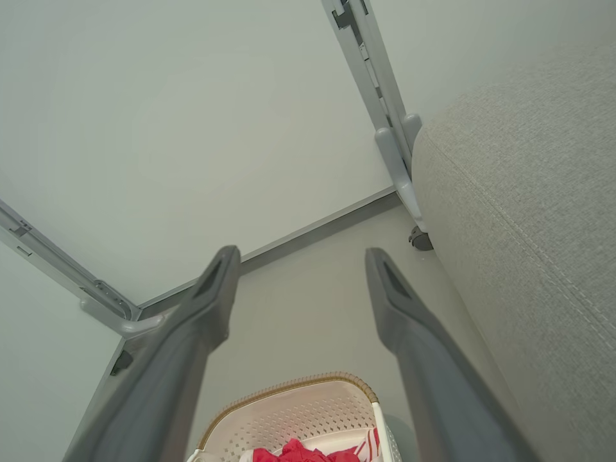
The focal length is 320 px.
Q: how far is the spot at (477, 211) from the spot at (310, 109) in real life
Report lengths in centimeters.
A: 49.8 cm.
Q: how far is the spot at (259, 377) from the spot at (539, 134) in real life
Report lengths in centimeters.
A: 66.1 cm.
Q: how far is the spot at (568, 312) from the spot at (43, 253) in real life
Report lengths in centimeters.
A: 111.5 cm.
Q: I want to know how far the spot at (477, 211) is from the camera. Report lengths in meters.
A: 0.321 m.
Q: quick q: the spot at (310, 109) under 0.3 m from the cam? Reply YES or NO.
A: NO.
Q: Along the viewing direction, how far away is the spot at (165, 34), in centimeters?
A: 60.9 cm.
